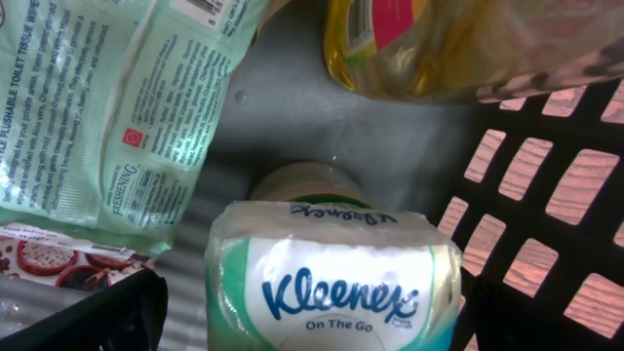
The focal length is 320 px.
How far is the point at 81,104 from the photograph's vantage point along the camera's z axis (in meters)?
0.097

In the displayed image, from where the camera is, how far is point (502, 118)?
0.487ft

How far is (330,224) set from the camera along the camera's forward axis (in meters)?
0.068

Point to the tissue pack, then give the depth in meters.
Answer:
(331, 283), 0.060 meters

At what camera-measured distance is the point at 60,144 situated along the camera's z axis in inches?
3.87

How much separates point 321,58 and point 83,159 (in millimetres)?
108

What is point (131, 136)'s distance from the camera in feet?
0.348

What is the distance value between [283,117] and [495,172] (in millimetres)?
103

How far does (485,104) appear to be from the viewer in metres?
0.161

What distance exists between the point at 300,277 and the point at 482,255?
0.108m

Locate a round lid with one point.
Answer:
[303,183]

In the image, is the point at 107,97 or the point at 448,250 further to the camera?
the point at 107,97

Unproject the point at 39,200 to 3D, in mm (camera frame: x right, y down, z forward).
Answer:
(-88, 8, 101)

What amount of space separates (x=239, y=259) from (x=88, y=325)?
3.7 cm

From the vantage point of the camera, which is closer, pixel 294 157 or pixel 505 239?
pixel 505 239

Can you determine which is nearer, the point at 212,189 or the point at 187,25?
the point at 187,25

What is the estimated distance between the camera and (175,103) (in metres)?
0.103

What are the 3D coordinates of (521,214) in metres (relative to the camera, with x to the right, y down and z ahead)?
(0.082, 0.015, 0.124)

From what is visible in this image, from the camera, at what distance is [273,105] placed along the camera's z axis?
0.158 metres

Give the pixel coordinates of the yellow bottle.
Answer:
(440,49)
